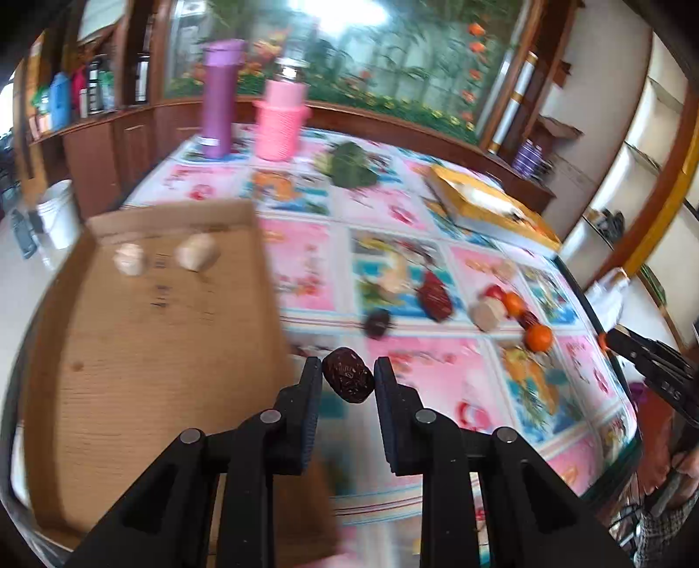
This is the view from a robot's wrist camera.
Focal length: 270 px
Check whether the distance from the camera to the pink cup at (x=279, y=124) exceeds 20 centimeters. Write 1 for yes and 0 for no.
1
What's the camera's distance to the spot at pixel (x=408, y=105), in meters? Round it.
~1.13 meters
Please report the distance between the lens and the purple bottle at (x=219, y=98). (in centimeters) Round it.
~32 centimeters
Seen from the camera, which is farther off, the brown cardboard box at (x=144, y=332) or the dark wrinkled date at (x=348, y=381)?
the brown cardboard box
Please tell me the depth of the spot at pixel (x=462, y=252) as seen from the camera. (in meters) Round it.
~0.36 meters
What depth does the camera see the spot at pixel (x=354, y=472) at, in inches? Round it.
~6 inches
